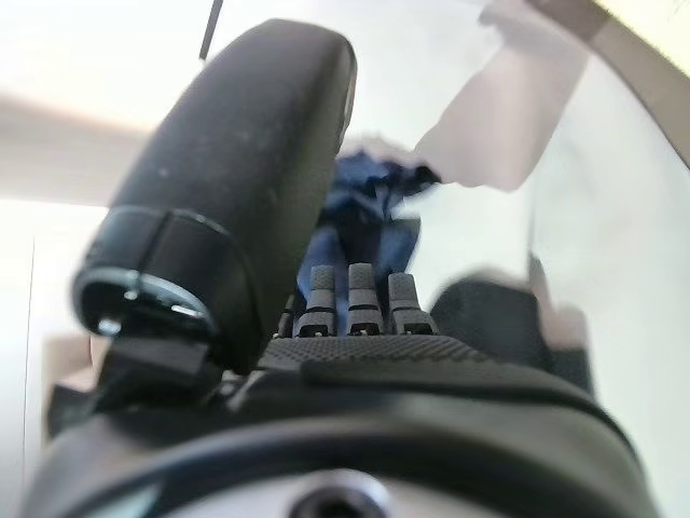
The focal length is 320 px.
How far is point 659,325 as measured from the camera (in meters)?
0.225

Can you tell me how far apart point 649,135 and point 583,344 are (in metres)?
0.212

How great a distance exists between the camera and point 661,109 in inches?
12.93

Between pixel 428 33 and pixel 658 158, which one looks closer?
pixel 658 158

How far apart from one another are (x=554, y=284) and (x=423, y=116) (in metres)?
0.215

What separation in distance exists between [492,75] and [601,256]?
0.211 meters

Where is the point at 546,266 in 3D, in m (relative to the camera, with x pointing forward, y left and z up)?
(0.260, -0.181, -0.007)

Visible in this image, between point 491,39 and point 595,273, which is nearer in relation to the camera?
point 595,273

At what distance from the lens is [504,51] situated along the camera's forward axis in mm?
348

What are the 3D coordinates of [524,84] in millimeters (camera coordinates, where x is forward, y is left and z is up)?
(325, -204, 171)

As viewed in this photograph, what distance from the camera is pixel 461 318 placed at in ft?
0.855

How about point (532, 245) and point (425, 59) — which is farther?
point (425, 59)

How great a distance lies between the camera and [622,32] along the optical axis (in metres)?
0.368

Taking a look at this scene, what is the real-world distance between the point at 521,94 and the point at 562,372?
0.854ft

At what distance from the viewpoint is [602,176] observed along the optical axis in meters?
0.276

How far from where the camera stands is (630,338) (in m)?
0.227

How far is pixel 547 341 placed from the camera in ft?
0.765

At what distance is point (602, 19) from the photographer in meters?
0.382

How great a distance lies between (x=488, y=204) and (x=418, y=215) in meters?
0.063

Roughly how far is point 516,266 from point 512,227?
0.035m

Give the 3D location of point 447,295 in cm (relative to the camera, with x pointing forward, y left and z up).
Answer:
(28.5, -11.2, -3.4)
